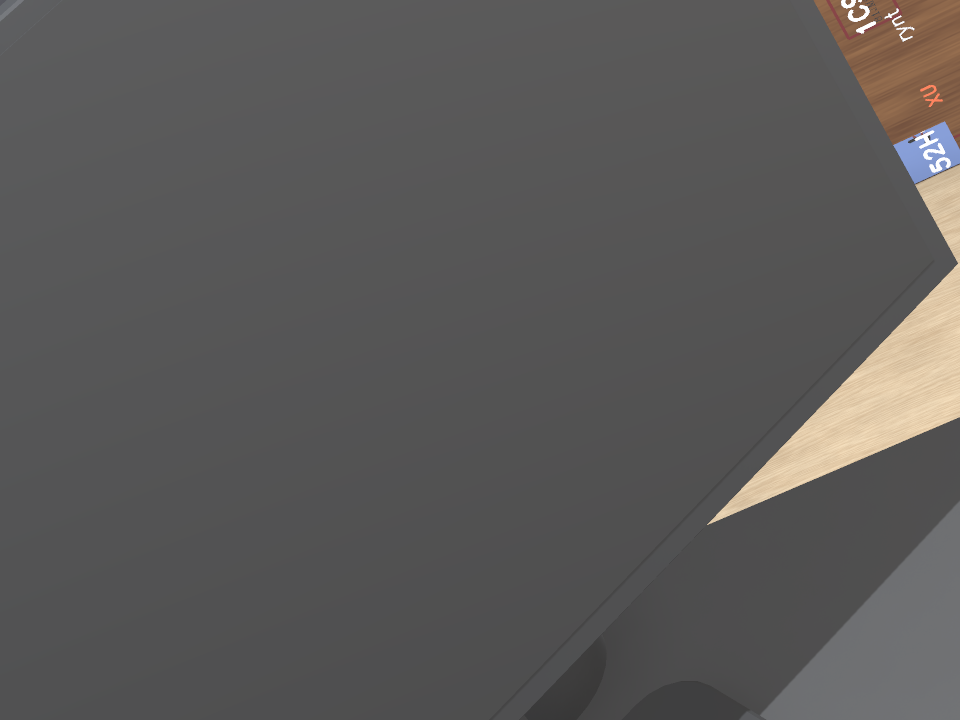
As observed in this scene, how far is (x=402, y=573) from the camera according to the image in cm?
92.4

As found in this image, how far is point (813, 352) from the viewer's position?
3.289ft

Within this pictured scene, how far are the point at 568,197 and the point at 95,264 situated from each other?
0.598 feet

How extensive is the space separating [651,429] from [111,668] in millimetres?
226

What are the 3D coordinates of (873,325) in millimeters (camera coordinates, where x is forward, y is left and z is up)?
(1016, -155, 14)

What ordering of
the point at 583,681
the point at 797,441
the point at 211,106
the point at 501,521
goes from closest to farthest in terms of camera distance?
the point at 211,106
the point at 501,521
the point at 583,681
the point at 797,441

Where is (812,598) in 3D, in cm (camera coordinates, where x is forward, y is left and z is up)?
(112.7, -14.5, -10.4)

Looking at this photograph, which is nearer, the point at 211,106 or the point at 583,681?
the point at 211,106

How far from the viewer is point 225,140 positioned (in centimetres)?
83.9

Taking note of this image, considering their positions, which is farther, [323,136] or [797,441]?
[797,441]

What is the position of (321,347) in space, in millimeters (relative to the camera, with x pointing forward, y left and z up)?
(880, 54, 4)

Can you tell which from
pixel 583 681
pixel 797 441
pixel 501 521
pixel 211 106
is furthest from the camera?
pixel 797 441

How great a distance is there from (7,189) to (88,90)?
4.0 centimetres

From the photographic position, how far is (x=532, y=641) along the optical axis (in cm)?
96.5

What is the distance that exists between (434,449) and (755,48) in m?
0.189

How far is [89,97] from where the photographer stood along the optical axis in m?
0.809

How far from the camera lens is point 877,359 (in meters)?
2.359

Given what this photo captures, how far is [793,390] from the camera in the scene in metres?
1.002

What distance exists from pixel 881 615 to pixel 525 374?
0.822ft

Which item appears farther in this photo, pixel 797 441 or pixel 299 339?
pixel 797 441

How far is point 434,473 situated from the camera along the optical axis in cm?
92.0

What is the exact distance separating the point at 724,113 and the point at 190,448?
9.32 inches

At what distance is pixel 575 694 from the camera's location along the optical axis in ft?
3.755
